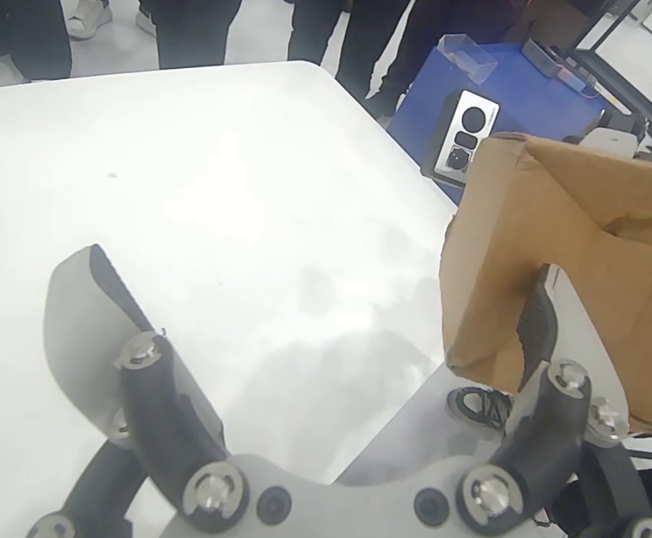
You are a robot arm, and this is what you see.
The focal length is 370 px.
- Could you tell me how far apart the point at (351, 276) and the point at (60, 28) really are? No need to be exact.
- Around 1.36 meters.
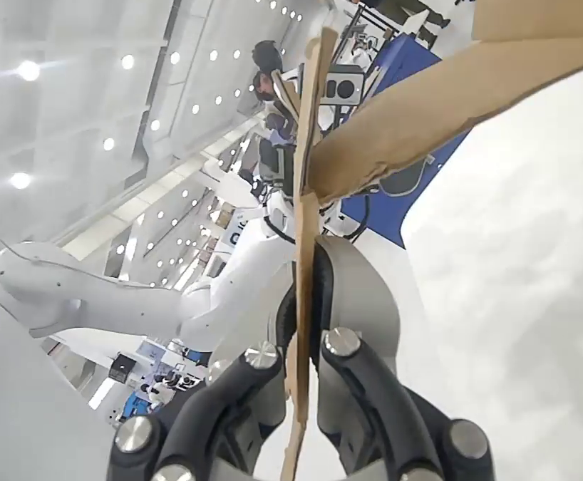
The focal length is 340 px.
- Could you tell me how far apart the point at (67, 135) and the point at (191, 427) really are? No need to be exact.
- Around 5.39 meters.
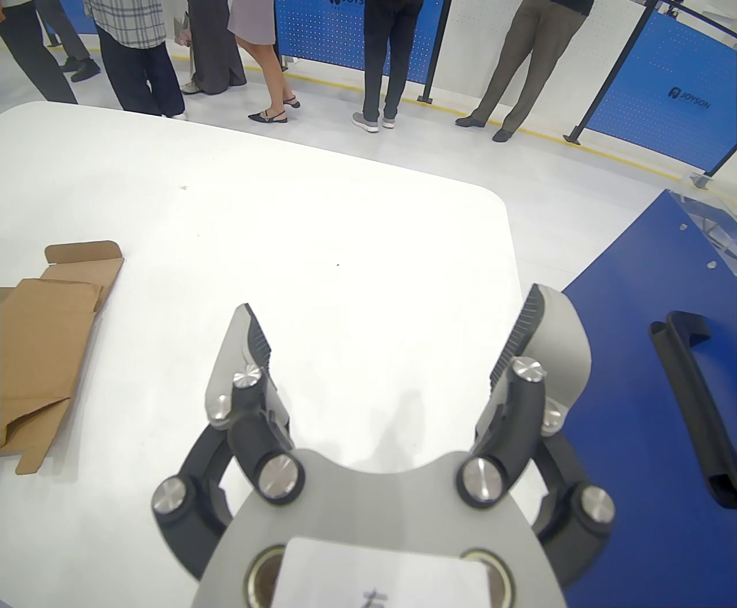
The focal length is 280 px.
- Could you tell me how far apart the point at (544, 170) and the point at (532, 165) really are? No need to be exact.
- Around 0.10 meters.
